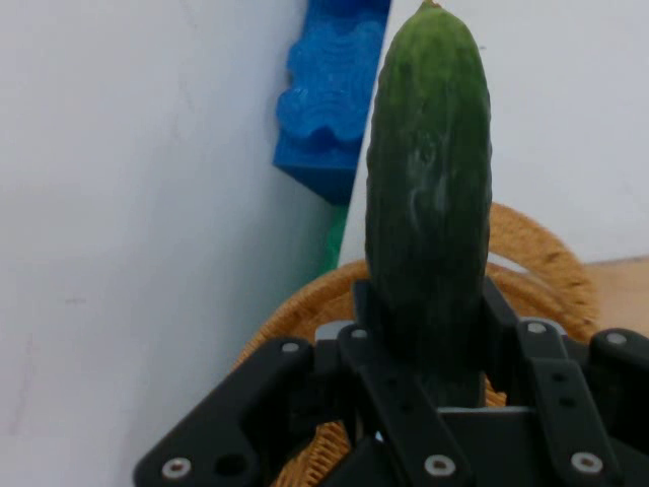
Depth check: is the spot at (251, 464) in front of the spot at (287, 113) from the camera's point of view? Write 1 for yes and 0 for no. -> 1
Let me know the depth of the spot at (490, 287). Use a full sentence. -> The photo places the spot at (490, 287) at a depth of 17.6cm.
What's the camera's distance to the spot at (168, 130)? Use a full sentence. -> The spot at (168, 130) appears at a camera distance of 56.7cm.
Of the spot at (113, 27) and the spot at (548, 364), which sits deeper in the scene? Use a full sentence. -> Comparing the spot at (113, 27) with the spot at (548, 364), the object at greater depth is the spot at (113, 27).
